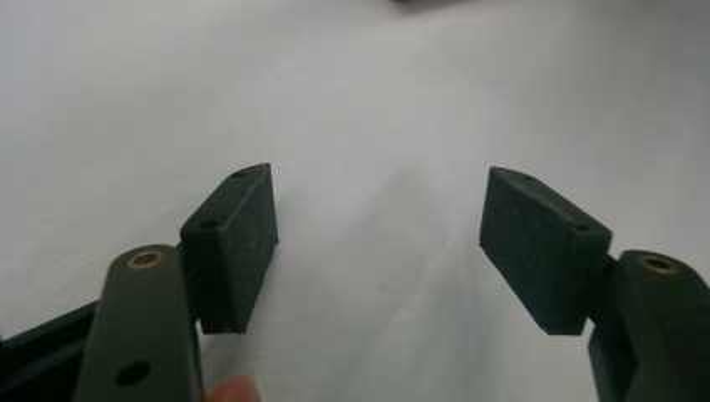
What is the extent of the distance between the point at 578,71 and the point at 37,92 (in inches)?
8.67

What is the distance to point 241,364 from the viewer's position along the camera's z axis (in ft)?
0.308

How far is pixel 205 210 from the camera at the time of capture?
73 millimetres

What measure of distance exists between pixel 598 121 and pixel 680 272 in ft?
0.411

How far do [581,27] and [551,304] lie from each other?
7.18 inches

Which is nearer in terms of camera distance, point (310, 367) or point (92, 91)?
point (310, 367)

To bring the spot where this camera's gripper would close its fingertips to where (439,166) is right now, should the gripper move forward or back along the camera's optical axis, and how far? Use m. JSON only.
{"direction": "forward", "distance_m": 0.027}

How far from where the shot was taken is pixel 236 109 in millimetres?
126

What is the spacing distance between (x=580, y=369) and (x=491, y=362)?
0.100 feet

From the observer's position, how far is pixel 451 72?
157 mm

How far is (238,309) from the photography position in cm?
7.1

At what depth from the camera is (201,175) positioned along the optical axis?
0.113 m

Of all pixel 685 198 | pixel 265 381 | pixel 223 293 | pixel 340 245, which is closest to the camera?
pixel 223 293

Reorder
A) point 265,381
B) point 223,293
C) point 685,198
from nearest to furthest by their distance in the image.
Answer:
point 223,293
point 265,381
point 685,198

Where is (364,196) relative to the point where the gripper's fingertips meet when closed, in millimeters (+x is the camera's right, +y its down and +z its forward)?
(-2, 3, 15)

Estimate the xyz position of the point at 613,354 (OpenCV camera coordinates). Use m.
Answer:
(0.043, 0.026, 0.061)

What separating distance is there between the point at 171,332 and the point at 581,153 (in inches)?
6.51

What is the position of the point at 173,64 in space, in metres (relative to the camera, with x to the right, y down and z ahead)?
(-0.065, -0.049, 0.129)

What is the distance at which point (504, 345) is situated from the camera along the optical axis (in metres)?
0.111

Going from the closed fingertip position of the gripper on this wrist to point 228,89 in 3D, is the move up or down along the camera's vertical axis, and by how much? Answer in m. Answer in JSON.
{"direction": "up", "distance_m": 0.035}

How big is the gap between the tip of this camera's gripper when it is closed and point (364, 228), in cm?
1.7

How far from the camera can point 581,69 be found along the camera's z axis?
178 mm

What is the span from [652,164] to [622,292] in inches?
5.38

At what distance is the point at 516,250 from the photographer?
0.086 m

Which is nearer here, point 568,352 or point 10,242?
point 10,242

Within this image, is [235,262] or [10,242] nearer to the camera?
[235,262]

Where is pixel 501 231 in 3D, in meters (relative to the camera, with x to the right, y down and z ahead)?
(0.036, 0.008, 0.091)
